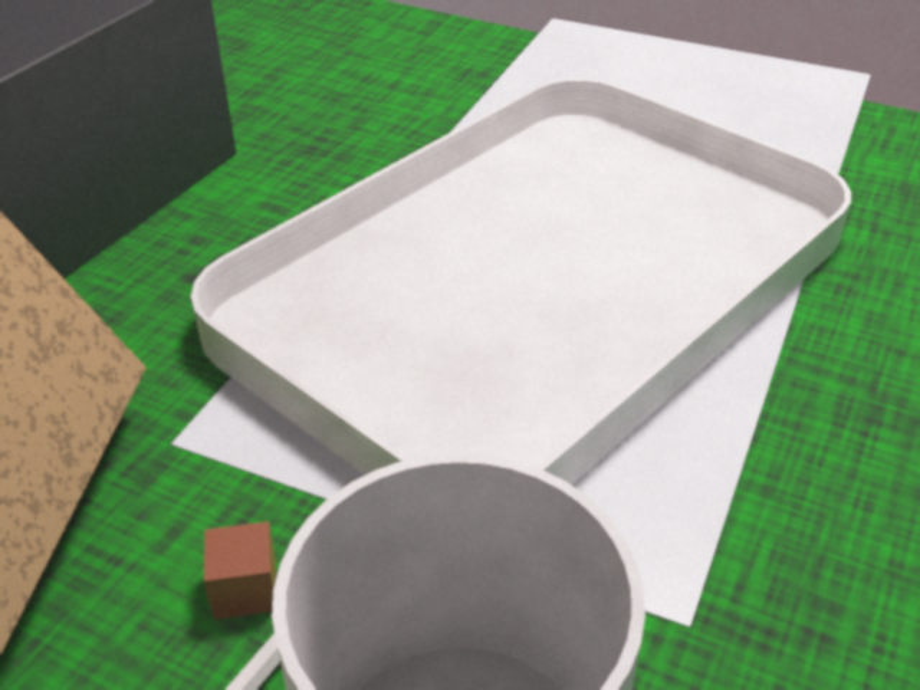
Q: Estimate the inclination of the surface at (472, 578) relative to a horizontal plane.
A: 90°.
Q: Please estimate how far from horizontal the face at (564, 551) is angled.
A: 90°.
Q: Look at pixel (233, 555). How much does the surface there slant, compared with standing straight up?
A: 90°.
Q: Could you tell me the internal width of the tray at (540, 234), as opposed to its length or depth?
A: 18.4 centimetres.
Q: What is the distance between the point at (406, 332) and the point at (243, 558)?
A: 14.8 centimetres.
